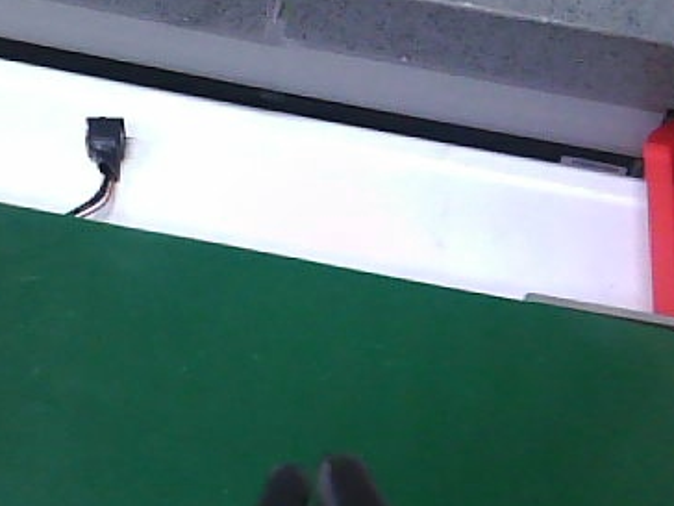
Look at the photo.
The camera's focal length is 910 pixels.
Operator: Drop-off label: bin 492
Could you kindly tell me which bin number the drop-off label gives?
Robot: Bin 492
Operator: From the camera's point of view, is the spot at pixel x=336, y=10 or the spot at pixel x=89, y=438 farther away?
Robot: spot at pixel x=336, y=10
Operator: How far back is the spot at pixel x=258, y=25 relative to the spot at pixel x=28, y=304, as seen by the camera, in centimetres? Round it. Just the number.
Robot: 15
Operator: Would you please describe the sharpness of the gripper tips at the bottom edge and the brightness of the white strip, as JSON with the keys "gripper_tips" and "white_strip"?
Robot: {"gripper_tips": "blurry", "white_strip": "bright"}
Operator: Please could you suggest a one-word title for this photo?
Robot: Workspace
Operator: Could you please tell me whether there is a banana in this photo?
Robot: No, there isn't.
